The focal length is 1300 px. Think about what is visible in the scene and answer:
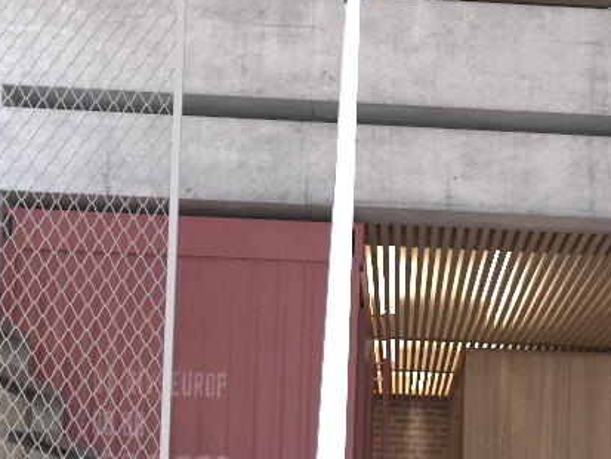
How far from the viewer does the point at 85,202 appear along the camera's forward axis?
7376 millimetres

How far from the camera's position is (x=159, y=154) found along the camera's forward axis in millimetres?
7248

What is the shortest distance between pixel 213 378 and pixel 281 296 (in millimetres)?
570

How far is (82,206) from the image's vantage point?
7.47 metres

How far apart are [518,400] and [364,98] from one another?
13.9 ft

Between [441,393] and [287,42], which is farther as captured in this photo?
[441,393]

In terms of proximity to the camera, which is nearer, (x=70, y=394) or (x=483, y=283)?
(x=70, y=394)

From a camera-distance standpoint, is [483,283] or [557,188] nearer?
[557,188]

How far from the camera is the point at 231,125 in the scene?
286 inches

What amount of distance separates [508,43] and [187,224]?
1974mm

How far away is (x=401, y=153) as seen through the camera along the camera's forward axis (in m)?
7.17

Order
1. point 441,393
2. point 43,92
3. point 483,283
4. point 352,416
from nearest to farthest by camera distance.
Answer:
point 352,416
point 43,92
point 483,283
point 441,393

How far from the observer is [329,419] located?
3018mm

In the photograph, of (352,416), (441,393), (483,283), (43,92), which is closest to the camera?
(352,416)

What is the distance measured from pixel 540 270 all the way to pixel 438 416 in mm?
6604

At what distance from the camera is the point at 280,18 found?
7.39 m

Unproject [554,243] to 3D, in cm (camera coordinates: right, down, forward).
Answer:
(144, 6, 760)

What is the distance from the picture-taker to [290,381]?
702 cm

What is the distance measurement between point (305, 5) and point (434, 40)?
0.71m

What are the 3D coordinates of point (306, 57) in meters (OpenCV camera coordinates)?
(0.02, -0.89, 7.33)

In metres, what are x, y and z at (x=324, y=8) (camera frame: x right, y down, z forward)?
(0.12, -1.15, 7.39)

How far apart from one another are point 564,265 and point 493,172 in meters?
1.36

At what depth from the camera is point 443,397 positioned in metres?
14.3
